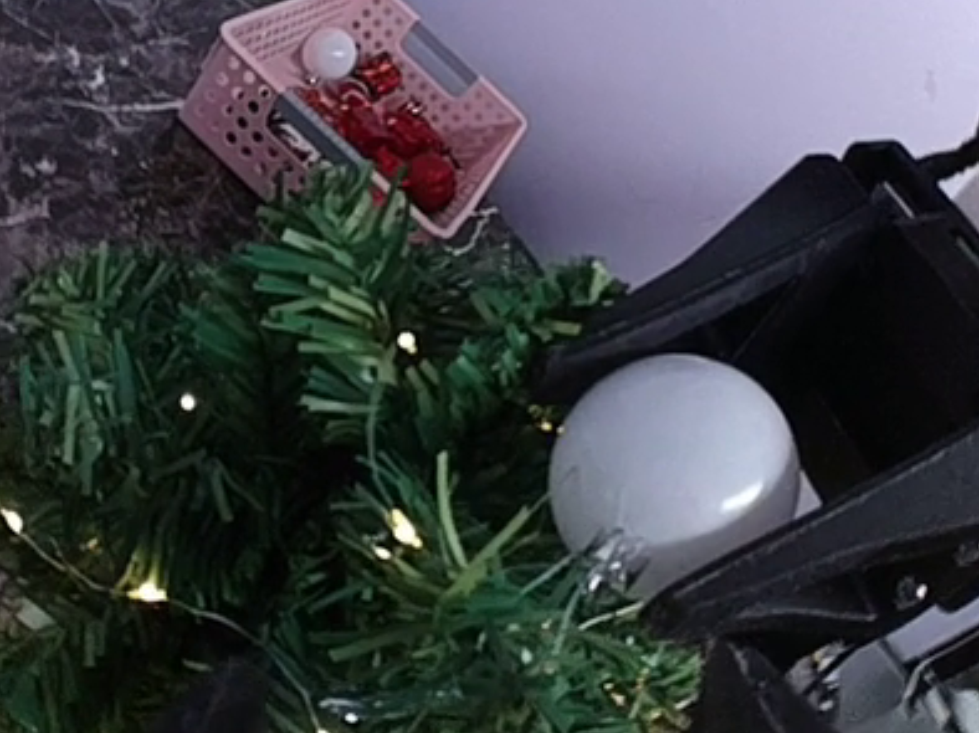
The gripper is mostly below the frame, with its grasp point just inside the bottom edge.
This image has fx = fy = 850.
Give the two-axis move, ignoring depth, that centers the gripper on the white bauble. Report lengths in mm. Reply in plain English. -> Approximately 34 mm right and 0 mm up.
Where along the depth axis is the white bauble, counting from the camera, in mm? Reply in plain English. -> It's about 138 mm away.
